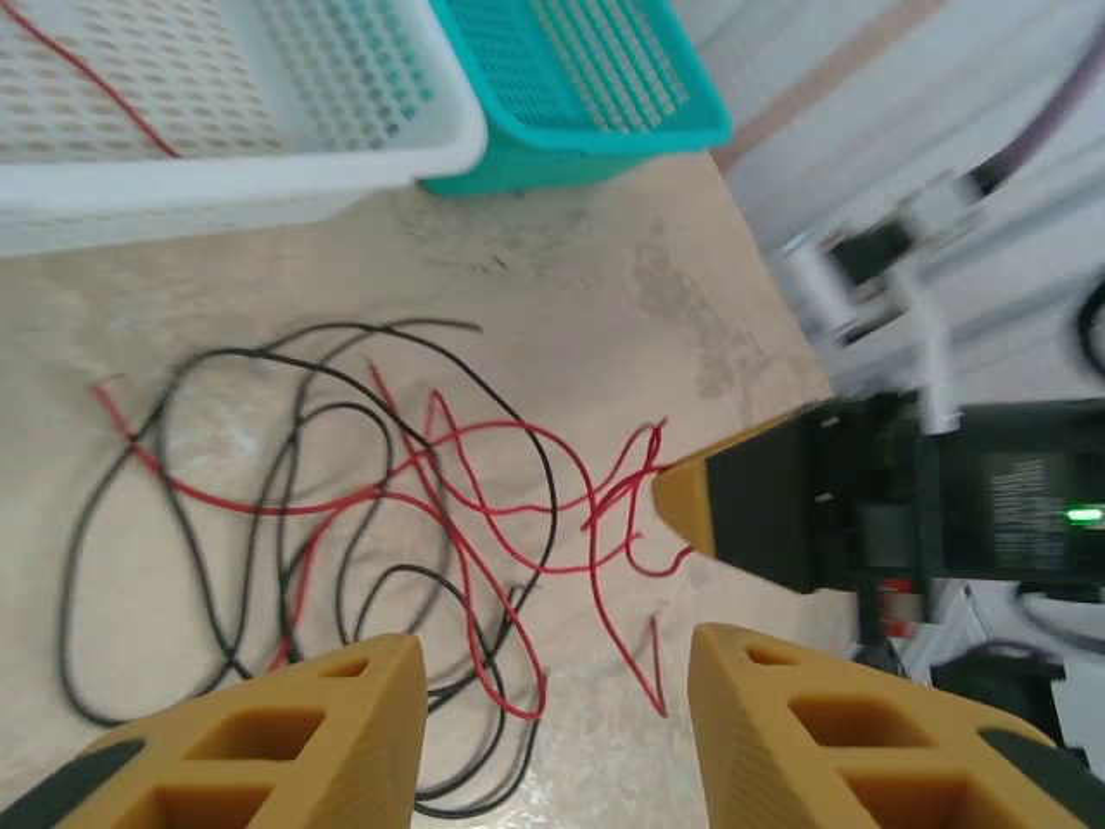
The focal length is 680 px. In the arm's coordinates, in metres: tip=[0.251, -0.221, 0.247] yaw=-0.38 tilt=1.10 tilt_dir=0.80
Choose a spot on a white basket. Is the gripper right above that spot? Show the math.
White basket: at (297, 107)
Going straight down, the gripper lands at: (182, 735)
Gap right in the image ≈ -0.028 m (as if seen from straight overhead; perspective puts the point's pixel right of the landing spot)
Gap up in the image ≈ 0.317 m
Image right, in the arm's axes = (cos(yaw), sin(yaw)) = (cos(-0.38), sin(-0.38)) = (0.929, -0.371)
Image up, in the arm's axes = (-sin(yaw), cos(yaw)) = (0.371, 0.929)
Move = gap right * image right + gap up * image up = -0.028 * (0.929, -0.371) + 0.317 * (0.371, 0.929) = (0.092, 0.305) m
New position = tip + move = (0.251, -0.221) + (0.092, 0.305) = (0.343, 0.084) m
Length of the move = sqrt(0.092^2 + 0.305^2) = 0.319 m
Lined up (within 0.02 m)? 0.319 >= 0.02, so no
